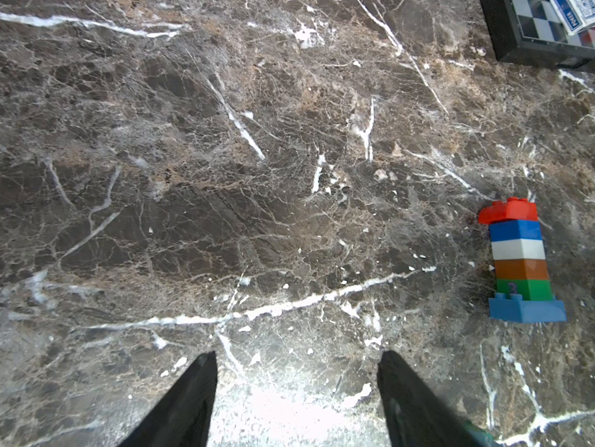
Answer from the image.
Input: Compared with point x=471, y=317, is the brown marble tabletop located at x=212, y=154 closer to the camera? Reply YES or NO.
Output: YES
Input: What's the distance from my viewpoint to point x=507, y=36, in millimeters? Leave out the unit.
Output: 346
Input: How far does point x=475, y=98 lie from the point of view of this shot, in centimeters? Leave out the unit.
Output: 33.5
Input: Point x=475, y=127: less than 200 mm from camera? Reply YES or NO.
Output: NO
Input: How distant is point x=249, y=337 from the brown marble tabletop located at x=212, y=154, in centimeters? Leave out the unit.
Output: 14.5
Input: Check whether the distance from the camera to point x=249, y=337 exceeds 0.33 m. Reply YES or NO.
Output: NO
